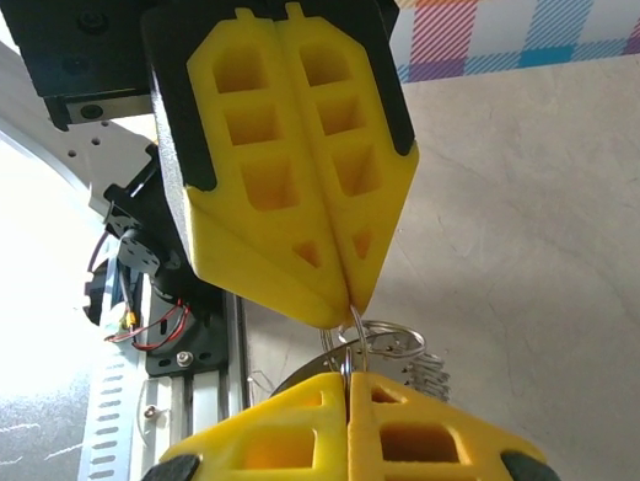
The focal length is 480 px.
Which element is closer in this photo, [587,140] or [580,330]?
[580,330]

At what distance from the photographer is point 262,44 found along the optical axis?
3.78 inches

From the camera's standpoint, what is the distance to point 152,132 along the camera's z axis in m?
0.614

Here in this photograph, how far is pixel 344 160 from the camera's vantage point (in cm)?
10.0

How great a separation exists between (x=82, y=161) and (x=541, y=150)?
485 mm

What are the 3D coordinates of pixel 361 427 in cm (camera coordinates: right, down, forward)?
(0.6, 2.7, 7.1)

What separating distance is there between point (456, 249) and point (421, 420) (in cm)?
43.4

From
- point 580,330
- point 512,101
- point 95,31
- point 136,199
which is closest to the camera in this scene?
point 95,31

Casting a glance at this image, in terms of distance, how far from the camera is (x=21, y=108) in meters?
0.339

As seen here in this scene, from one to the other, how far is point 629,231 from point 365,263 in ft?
1.641

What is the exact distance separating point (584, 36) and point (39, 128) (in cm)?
72.8

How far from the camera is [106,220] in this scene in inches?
14.60

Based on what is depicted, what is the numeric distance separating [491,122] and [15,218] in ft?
1.876

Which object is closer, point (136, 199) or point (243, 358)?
point (136, 199)

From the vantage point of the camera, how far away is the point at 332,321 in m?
0.100

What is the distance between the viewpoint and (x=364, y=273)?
9.7cm

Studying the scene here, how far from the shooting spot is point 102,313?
0.471 m

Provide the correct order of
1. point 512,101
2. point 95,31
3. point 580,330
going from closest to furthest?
point 95,31, point 580,330, point 512,101

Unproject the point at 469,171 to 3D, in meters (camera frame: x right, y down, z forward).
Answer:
(0.173, -0.079, 0.548)

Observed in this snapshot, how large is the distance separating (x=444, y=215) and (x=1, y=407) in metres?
0.446

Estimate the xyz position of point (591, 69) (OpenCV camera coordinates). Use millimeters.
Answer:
(379, -238, 646)

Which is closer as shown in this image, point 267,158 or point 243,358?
point 267,158

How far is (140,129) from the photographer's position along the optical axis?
62.2 cm
